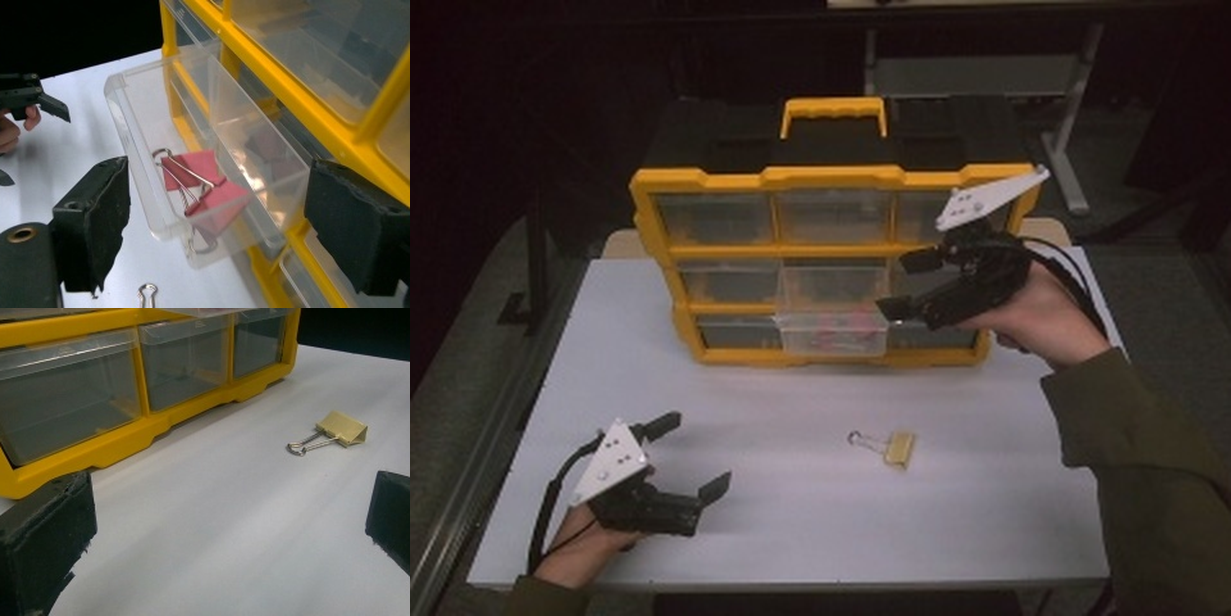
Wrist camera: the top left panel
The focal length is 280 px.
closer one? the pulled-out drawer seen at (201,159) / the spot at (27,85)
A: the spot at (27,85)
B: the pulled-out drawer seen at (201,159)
B
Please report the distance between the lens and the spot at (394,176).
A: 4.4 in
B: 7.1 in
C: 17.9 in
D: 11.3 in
A
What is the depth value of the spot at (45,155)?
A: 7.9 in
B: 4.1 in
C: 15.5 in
C
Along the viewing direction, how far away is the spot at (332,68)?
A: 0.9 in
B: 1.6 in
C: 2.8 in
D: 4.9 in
D
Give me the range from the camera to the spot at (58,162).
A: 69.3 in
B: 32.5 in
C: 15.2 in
C
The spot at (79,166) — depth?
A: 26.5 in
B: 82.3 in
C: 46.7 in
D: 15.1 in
D
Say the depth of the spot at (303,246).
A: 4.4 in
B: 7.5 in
B
